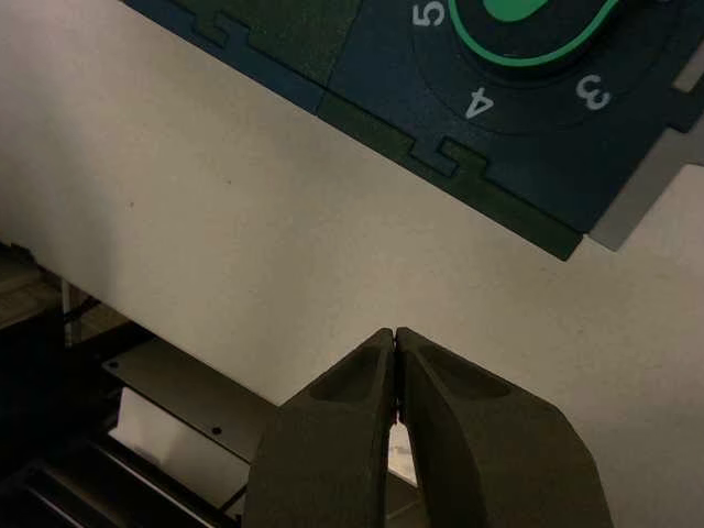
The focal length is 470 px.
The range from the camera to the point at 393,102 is 15.7 centimeters.
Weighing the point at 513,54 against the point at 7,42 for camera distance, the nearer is the point at 513,54.
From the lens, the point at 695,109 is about 12.5 centimeters away.
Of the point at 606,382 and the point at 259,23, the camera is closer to the point at 259,23.
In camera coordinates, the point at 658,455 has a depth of 22.7 centimeters.
